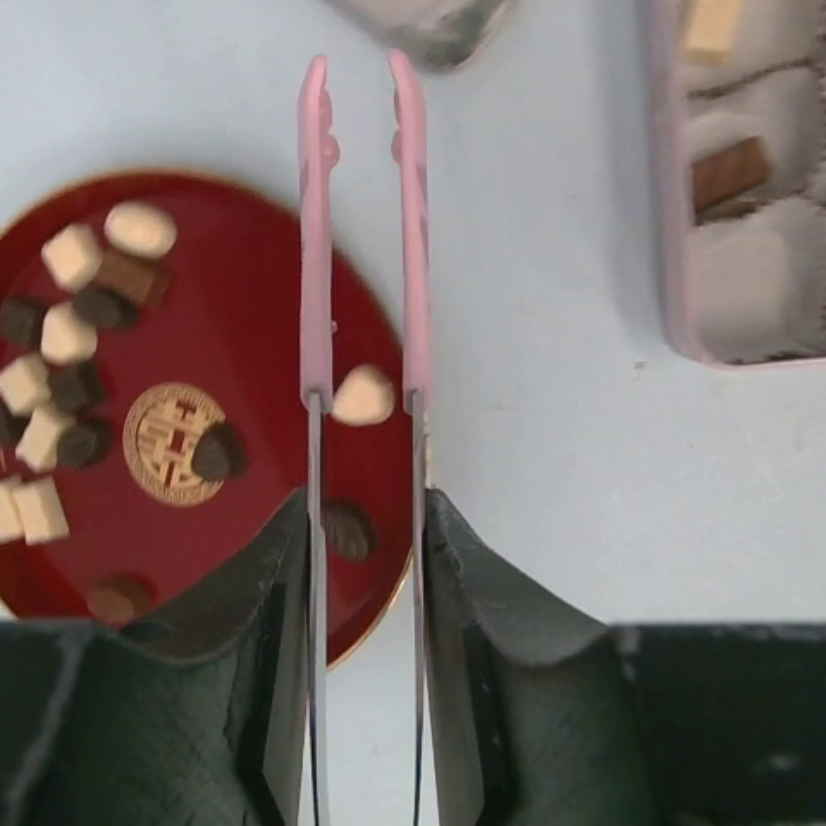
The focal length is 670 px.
Question: To push the gold emblem off the nearer of the photo's left and right edges, which side of it do I poke, left or right?
Answer: right

Question: Which direction of camera yaw, left or right, would bring the gold emblem closer to the middle of the image?
Answer: left

Question: Facing the lens head-on, would the red plate seen at 221,336 be off to your left or right?
Answer: right

